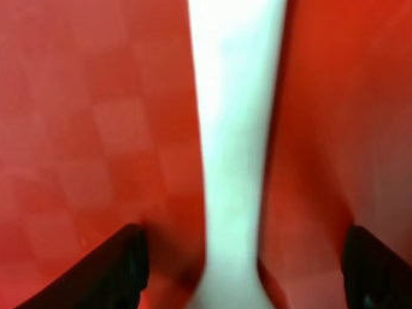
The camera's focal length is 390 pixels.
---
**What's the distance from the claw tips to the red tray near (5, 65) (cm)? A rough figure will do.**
~7 cm

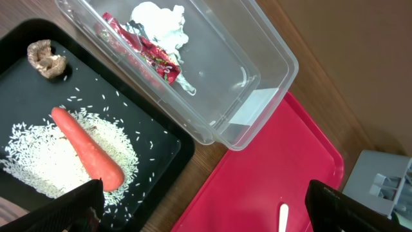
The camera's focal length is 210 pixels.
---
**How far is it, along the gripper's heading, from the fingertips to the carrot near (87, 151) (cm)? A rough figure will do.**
~15 cm

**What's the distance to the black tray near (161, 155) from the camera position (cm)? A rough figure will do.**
~34 cm

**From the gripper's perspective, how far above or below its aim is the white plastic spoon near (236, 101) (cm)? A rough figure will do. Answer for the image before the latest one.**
Up: 4 cm

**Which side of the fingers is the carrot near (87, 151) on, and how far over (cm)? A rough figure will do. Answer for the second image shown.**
Left: 15 cm

